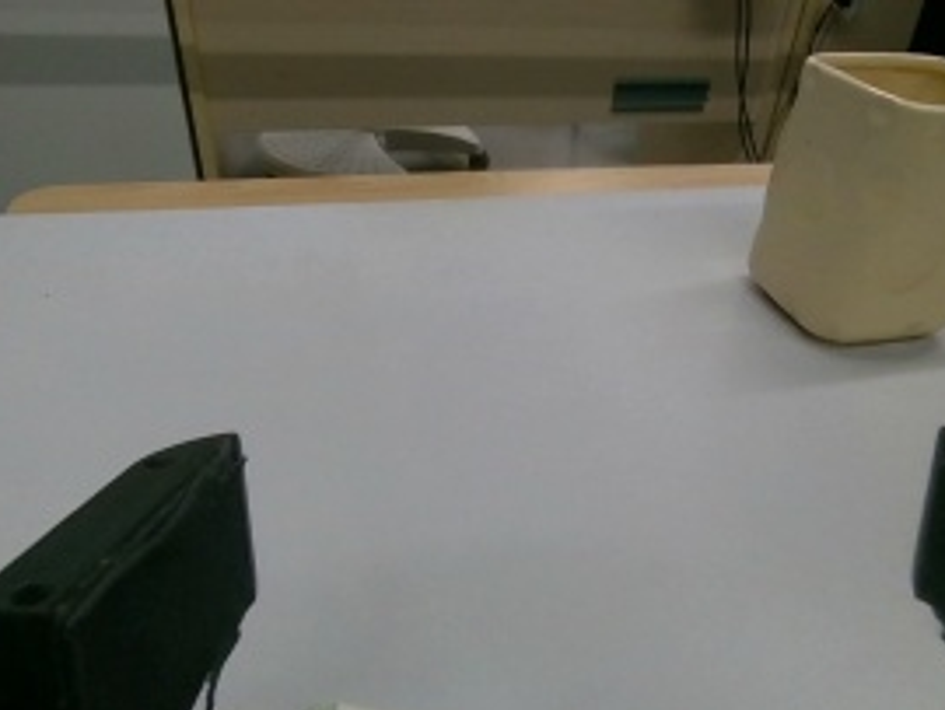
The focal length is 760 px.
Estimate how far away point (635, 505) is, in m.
0.26
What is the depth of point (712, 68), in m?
1.52
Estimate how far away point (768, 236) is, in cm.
36.0
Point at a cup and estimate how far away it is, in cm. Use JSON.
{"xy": [915, 131], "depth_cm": 28.2}
